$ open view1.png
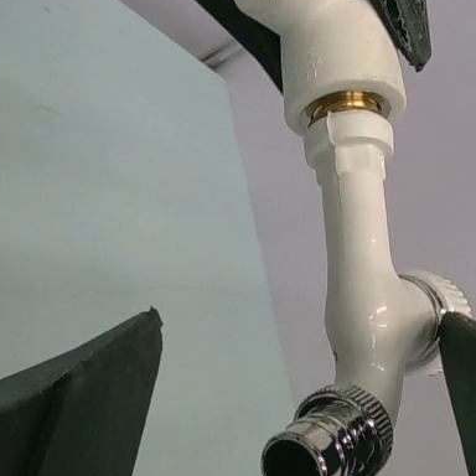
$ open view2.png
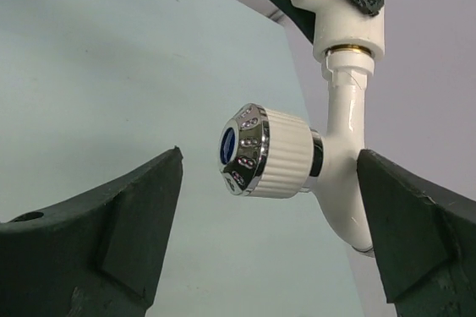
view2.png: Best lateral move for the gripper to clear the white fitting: left.
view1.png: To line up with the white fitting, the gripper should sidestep right.
